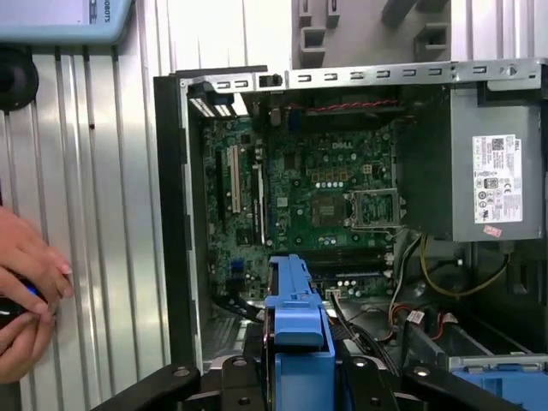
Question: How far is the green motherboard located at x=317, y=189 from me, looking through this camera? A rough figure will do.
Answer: 45 cm

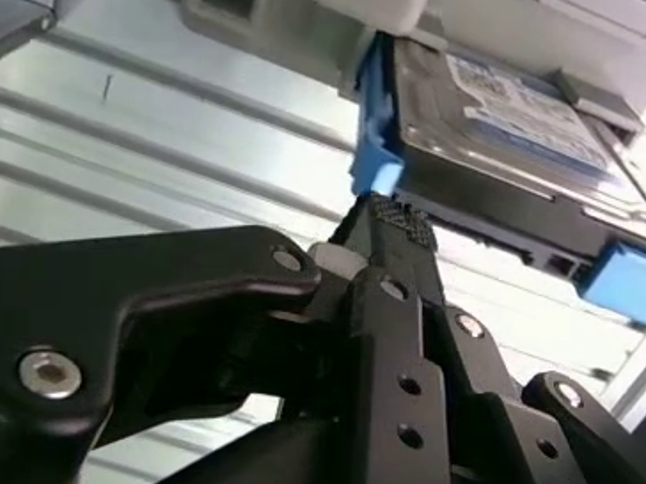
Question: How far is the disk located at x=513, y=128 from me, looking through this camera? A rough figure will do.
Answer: 23 cm

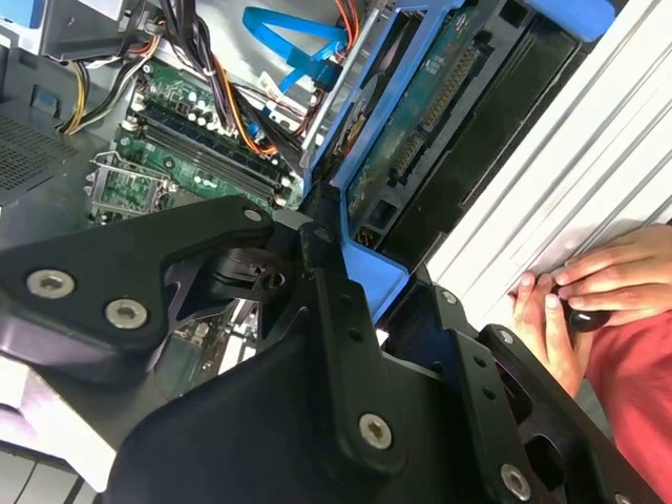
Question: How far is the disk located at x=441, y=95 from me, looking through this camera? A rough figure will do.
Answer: 12 cm

